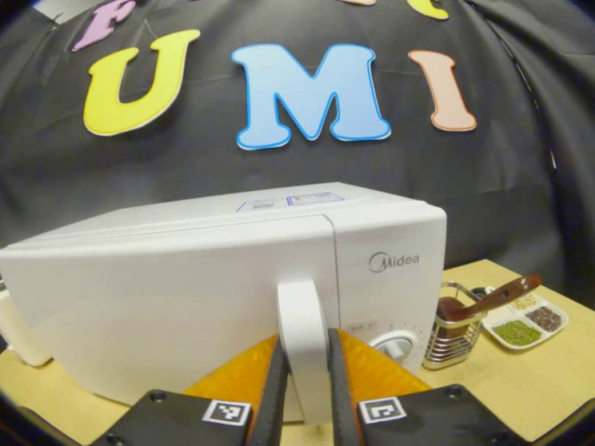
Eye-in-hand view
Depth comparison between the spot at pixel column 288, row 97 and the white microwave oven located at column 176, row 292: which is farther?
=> spot at pixel column 288, row 97
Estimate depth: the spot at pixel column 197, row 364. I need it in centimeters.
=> 15.0
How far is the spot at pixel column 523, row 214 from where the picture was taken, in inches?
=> 22.7
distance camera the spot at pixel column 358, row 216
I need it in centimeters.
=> 14.7
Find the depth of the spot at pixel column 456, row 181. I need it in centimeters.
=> 57.0
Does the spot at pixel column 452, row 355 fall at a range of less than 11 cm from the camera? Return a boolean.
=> False
